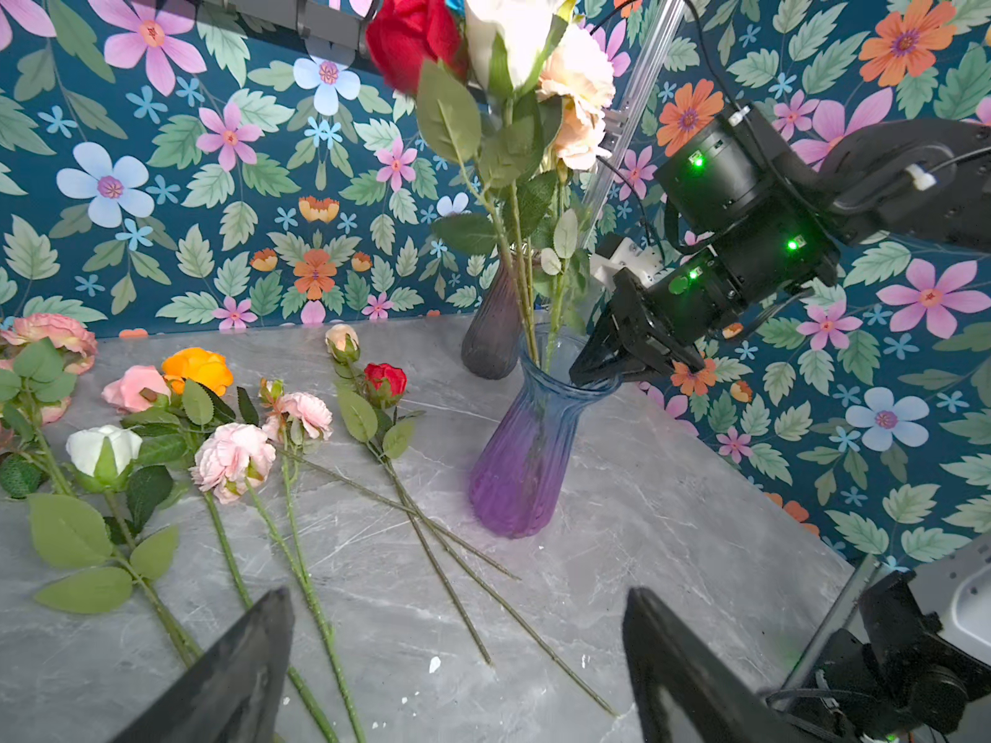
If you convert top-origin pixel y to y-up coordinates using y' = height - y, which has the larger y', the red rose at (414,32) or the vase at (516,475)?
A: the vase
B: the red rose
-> B
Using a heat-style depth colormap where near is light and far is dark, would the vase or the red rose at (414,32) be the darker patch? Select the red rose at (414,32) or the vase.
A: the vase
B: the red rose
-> A
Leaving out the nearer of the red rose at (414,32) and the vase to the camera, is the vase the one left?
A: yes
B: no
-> A
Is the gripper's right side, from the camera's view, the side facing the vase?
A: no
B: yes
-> B
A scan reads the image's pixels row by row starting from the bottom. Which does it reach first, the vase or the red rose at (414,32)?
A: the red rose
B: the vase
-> B
